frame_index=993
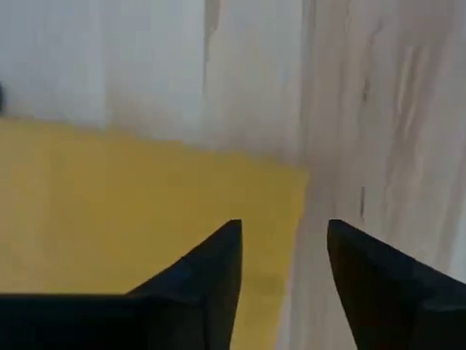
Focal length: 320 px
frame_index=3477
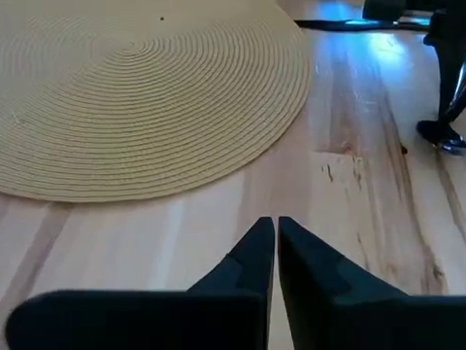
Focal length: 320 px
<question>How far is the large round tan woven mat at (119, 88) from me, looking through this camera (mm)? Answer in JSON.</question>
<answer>{"value_mm": 282}</answer>
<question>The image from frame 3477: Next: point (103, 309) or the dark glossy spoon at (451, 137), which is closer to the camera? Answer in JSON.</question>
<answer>{"value": "point (103, 309)"}</answer>
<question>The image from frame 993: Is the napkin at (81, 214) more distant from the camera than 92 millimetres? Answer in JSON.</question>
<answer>{"value": true}</answer>
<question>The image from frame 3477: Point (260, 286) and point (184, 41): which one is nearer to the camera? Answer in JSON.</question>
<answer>{"value": "point (260, 286)"}</answer>
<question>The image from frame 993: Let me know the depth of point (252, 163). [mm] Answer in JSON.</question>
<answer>{"value_mm": 146}</answer>
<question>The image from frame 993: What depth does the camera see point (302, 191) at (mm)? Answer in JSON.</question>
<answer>{"value_mm": 149}</answer>
